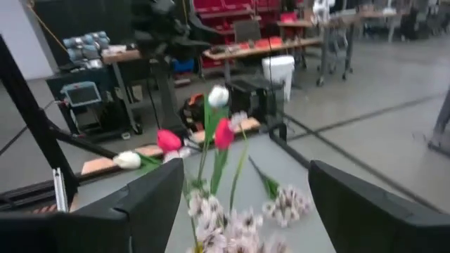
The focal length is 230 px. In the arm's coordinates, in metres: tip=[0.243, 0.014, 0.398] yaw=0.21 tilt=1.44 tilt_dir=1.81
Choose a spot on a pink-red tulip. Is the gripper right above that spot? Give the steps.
Pink-red tulip: at (169, 141)
Spot straight below the gripper: below the image
Error right in the image ≈ -0.128 m
Error up in the image ≈ 0.236 m
Image right, in the arm's axes = (cos(yaw), sin(yaw)) = (cos(0.21), sin(0.21)) = (0.978, 0.208)
Image up, in the arm's axes = (-sin(yaw), cos(yaw)) = (-0.208, 0.978)
Move = error right · image right + error up · image up = -0.128 · (0.978, 0.208) + 0.236 · (-0.208, 0.978) = (-0.174, 0.204) m
Goal = tip + move = (0.243, 0.014) + (-0.174, 0.204) = (0.069, 0.218) m
Length of the move = √((-0.174)² + 0.204²) = 0.268 m
Lined up (within 0.02 m)? 0.268 ≥ 0.02, so no
